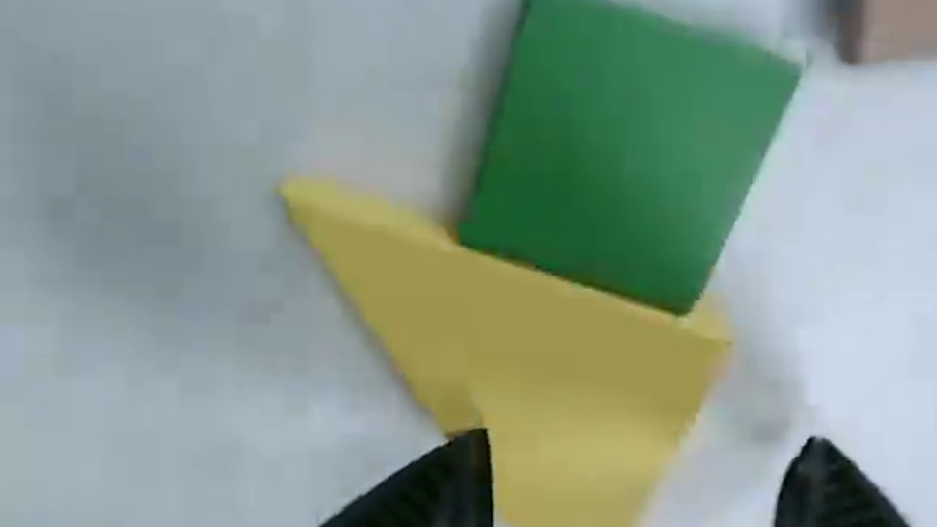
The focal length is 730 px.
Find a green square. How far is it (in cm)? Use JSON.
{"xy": [637, 123], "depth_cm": 9.6}
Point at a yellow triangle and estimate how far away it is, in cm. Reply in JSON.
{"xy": [586, 384], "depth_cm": 11.7}
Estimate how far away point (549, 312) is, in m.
0.11
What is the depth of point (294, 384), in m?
0.12
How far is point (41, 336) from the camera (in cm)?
11.8
